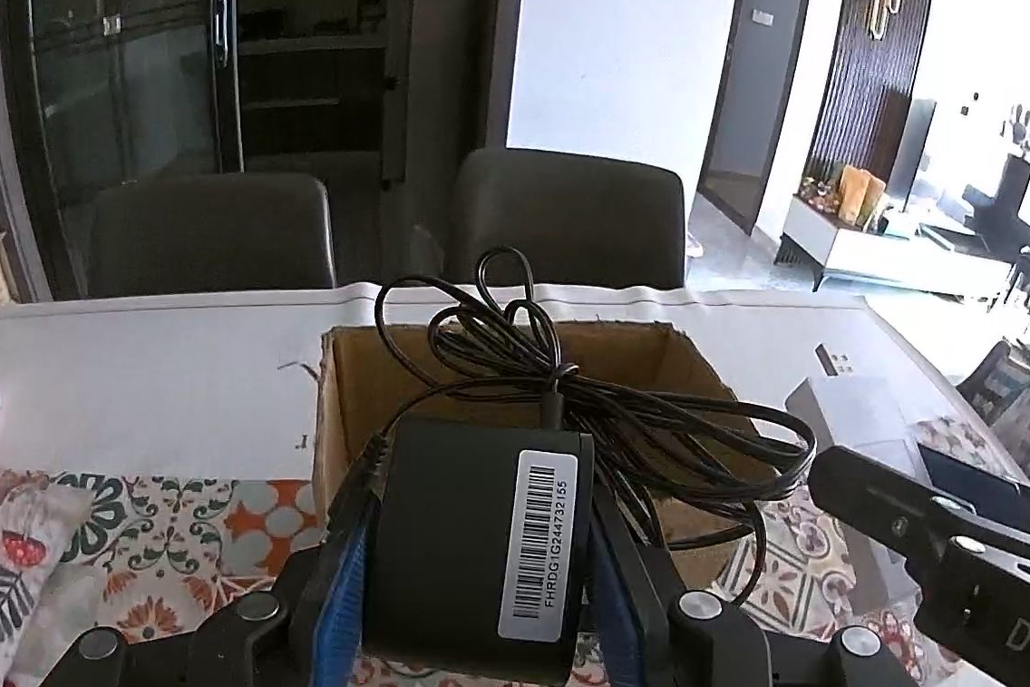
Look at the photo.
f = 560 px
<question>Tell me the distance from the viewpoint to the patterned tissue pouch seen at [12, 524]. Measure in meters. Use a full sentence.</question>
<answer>Relative to the camera, the patterned tissue pouch seen at [12, 524] sits at a depth of 0.285 meters.</answer>
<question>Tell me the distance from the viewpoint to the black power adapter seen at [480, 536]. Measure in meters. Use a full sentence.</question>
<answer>Relative to the camera, the black power adapter seen at [480, 536] sits at a depth of 0.101 meters.</answer>
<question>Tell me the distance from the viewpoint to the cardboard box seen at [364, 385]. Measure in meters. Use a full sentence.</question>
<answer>Relative to the camera, the cardboard box seen at [364, 385] sits at a depth of 0.345 meters.</answer>
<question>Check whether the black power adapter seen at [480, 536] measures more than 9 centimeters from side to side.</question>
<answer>no</answer>
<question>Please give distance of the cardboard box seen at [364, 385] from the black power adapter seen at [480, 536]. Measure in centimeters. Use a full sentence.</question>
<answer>The vector from the cardboard box seen at [364, 385] to the black power adapter seen at [480, 536] has a length of 25.5 centimeters.</answer>
